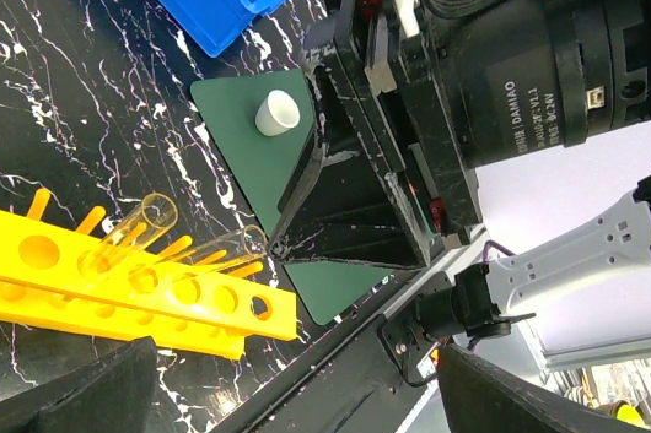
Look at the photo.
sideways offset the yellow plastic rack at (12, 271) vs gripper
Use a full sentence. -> I need to move sideways to line up with the yellow plastic rack, and the move is 0.162 metres left.
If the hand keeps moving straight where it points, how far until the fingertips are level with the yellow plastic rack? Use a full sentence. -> Depth-wise, along the approach, the yellow plastic rack lies in front of the fingers by 0.096 metres.
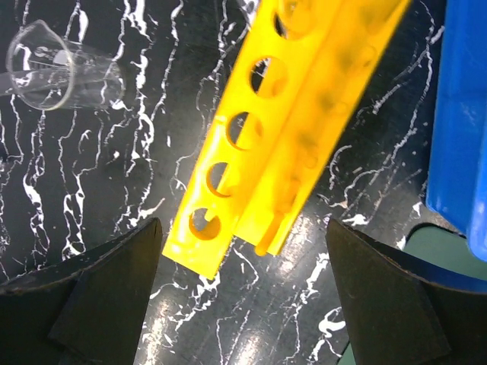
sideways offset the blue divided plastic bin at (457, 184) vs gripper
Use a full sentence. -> I need to move sideways to line up with the blue divided plastic bin, and the move is 0.139 metres right.
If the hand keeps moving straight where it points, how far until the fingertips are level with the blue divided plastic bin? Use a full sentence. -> Depth-wise, along the approach, the blue divided plastic bin lies in front of the fingers by 0.042 metres.
